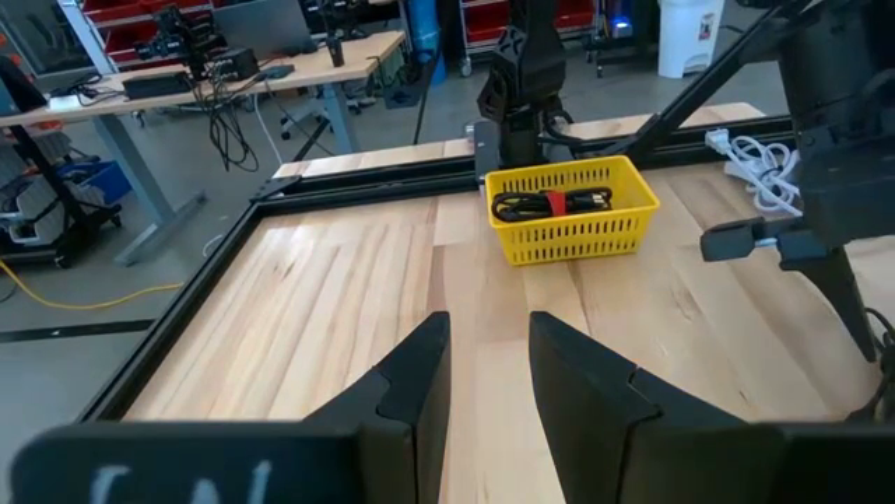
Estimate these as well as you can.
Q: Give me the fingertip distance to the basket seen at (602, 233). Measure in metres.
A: around 0.338 metres
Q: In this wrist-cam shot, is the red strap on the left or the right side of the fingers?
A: right
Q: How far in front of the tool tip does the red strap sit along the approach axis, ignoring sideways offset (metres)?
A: around 0.333 metres
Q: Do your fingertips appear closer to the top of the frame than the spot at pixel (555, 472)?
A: yes
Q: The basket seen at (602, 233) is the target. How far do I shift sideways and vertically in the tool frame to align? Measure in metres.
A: 0.128 metres to the right / 0.068 metres down
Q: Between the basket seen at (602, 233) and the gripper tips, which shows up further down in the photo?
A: the gripper tips
